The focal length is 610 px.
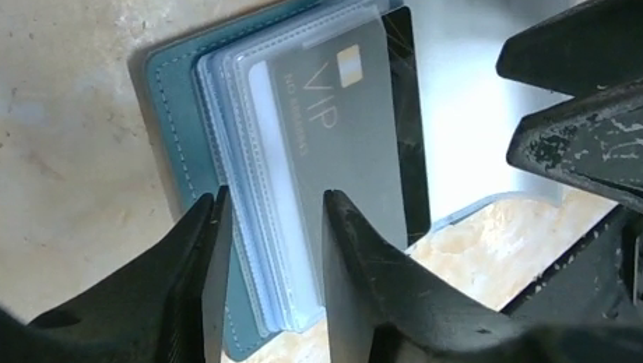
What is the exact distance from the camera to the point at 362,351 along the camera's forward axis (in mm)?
86

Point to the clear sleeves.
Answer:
(259, 113)

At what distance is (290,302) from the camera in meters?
0.189

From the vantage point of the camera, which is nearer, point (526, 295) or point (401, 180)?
point (401, 180)

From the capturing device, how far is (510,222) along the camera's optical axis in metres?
0.291

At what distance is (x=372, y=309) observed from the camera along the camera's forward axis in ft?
0.264

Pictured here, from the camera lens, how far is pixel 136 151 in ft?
0.509

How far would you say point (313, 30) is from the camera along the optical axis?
16.5 cm

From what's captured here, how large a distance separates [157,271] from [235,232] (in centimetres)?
7.8

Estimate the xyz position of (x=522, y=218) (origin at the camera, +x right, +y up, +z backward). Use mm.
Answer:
(94, -17, -297)

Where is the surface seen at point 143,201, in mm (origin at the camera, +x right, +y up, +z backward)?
(-48, -5, -161)

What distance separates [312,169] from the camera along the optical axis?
17.8 cm

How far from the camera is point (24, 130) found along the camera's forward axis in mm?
135

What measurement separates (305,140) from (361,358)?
9.5cm

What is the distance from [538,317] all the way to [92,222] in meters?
0.256

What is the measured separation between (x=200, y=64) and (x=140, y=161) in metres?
0.031

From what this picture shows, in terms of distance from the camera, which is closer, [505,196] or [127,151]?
[127,151]

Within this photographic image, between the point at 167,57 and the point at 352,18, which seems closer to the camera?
the point at 167,57
